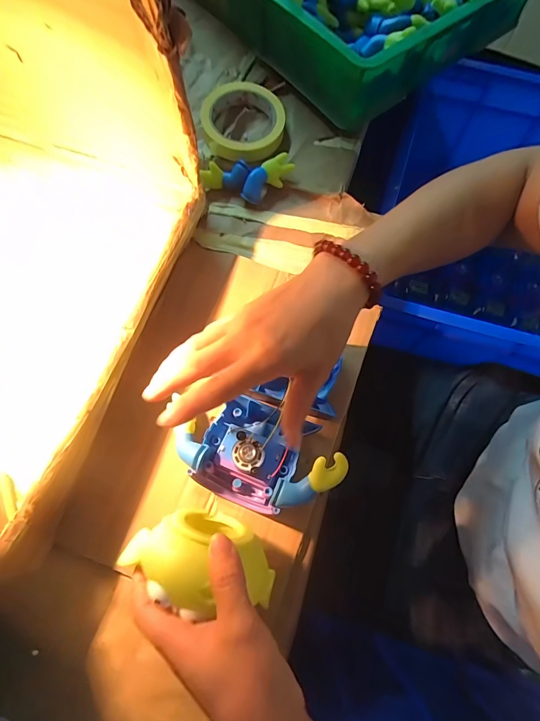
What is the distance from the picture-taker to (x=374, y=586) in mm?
472

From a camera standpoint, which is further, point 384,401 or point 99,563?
point 384,401

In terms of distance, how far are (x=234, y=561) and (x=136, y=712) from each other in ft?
0.61

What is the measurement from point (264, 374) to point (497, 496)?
0.993ft

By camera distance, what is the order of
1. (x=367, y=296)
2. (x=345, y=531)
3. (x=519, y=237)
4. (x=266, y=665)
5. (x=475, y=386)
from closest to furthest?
(x=266, y=665) → (x=367, y=296) → (x=519, y=237) → (x=475, y=386) → (x=345, y=531)

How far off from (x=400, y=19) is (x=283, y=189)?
25.7 cm

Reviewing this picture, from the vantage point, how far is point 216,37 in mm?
532

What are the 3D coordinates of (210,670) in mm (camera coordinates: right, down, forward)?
(-31, 163, 173)

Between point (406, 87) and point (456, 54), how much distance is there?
0.12m

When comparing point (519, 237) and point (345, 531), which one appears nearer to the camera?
point (519, 237)

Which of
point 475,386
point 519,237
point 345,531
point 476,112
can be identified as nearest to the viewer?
point 519,237

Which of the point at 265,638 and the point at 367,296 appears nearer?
the point at 265,638

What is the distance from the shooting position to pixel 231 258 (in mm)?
382

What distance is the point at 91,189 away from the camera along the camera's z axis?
445 millimetres

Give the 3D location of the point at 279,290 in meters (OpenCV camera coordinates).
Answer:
(0.007, -0.047, 0.234)

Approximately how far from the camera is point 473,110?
2.119 feet

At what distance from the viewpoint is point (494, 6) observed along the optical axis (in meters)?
0.45

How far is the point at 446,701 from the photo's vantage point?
434 millimetres

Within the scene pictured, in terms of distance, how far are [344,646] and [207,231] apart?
59.1cm

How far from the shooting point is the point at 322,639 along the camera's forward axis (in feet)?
1.57

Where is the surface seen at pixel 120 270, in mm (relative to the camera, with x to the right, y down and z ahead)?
(-211, -125, 496)

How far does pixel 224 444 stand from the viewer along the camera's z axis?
296mm

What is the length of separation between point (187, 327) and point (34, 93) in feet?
0.96
